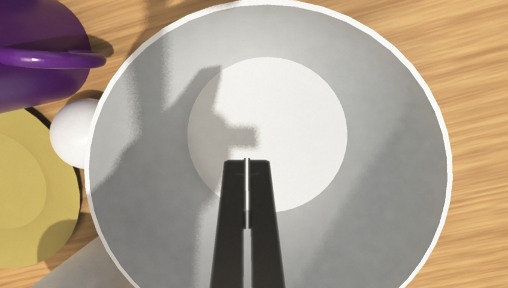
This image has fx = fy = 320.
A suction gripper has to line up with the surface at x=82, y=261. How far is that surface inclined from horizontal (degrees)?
83
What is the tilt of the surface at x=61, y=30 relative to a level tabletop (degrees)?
90
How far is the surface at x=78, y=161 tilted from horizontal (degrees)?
35
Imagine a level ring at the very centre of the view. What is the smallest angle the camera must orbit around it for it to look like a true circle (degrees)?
16
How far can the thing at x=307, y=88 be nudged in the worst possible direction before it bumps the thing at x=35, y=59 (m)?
0.039
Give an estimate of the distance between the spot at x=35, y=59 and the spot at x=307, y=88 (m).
0.188
